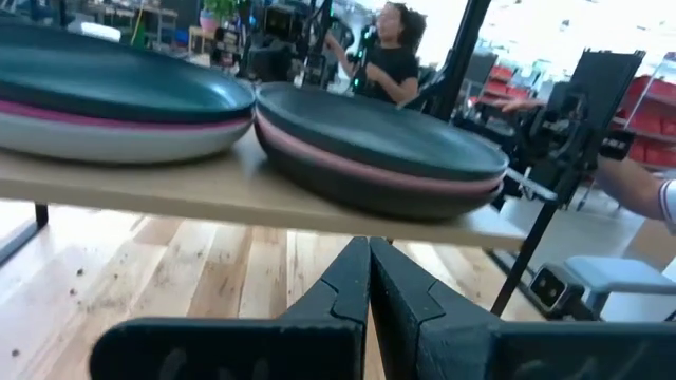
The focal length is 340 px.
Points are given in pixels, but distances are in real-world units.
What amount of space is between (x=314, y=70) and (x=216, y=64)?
0.162m

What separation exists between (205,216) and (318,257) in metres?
0.261

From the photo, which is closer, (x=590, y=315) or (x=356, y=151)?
(x=356, y=151)

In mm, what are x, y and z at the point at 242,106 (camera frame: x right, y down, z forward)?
(-65, -58, 229)

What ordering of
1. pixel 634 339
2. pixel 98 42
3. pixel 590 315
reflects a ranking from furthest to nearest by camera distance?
1. pixel 590 315
2. pixel 98 42
3. pixel 634 339

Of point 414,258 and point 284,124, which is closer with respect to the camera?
point 284,124

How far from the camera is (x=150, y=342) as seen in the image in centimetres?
3.4

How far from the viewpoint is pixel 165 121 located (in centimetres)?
18.5

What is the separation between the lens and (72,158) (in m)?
0.189

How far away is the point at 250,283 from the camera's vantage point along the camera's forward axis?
0.362 metres

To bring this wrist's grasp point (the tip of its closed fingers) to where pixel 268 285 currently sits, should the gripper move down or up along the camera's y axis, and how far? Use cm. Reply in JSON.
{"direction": "down", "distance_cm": 8.0}

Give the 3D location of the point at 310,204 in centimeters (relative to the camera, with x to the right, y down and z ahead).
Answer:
(-1.9, 0.7, 21.4)

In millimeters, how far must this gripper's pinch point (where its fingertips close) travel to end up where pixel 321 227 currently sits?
101

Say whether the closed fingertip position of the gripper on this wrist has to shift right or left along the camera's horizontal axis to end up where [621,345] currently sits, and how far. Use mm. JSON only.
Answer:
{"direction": "right", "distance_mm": 20}

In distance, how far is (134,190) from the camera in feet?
0.594

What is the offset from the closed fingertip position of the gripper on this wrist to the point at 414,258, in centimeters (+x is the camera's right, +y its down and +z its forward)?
(9.6, 7.4, 38.0)

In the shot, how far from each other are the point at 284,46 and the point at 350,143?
412mm

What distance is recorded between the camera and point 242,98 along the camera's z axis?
0.914 feet

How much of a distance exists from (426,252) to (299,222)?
0.353 meters

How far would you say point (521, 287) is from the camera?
47.1cm

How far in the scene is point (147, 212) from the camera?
185 mm

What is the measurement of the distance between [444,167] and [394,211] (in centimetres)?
4.2

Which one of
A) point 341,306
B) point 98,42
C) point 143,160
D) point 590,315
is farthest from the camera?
point 590,315

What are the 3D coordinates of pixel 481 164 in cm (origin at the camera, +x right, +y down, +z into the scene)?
(10.5, -2.1, 25.3)

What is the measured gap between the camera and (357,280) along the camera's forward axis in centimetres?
7.4

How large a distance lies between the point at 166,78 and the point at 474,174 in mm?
277

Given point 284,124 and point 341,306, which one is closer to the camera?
point 341,306
